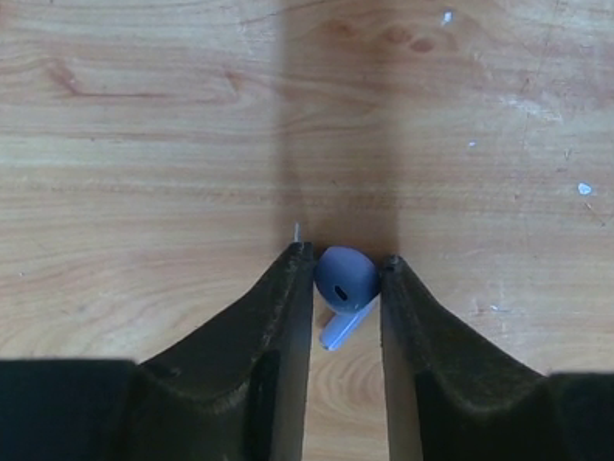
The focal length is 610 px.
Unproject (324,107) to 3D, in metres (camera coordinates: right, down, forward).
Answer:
(0.004, -0.026, 0.128)

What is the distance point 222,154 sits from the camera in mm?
138

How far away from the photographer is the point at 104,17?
12.1 cm

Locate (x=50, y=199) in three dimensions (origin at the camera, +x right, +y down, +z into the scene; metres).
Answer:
(-0.062, -0.008, 0.150)

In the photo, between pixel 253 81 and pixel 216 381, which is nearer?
pixel 216 381

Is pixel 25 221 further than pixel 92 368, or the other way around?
pixel 25 221

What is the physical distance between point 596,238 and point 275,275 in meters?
0.077

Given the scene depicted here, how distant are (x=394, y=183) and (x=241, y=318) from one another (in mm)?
54

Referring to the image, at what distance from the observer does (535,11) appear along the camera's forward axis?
11.0 cm

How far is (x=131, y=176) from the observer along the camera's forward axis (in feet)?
0.471

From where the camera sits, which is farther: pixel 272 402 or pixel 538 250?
pixel 538 250

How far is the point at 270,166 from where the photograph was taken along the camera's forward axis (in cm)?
13.8

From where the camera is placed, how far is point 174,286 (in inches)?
6.43

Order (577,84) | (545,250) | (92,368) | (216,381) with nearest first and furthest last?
(92,368)
(216,381)
(577,84)
(545,250)

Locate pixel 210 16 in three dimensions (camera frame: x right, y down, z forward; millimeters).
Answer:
(-19, -42, 119)

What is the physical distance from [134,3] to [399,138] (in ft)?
0.199

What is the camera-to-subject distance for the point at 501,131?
0.414 feet

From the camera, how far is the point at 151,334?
0.175 meters

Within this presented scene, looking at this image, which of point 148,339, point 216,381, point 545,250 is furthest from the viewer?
point 148,339

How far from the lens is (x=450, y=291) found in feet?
0.505

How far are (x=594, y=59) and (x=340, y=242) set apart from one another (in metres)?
0.070

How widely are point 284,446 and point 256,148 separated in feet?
0.216
